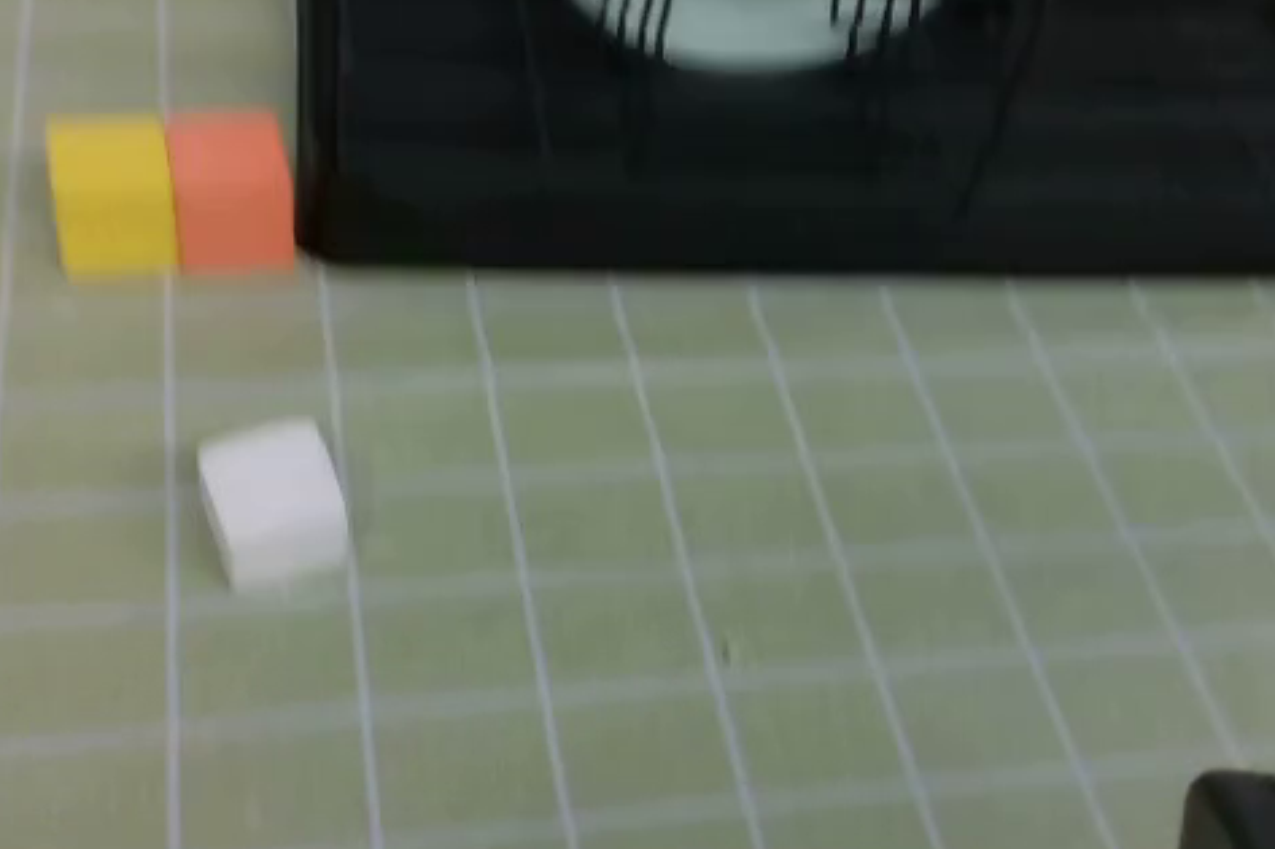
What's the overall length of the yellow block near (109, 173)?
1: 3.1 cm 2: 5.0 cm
2
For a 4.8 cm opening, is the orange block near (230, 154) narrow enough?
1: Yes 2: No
1
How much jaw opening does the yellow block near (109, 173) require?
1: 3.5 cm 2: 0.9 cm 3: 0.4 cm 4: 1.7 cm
1
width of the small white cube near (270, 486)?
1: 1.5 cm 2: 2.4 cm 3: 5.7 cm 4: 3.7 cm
4
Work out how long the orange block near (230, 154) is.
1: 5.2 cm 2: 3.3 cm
1
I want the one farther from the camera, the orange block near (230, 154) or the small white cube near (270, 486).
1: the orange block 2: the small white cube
1
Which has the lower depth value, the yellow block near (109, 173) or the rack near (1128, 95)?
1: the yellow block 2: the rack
1
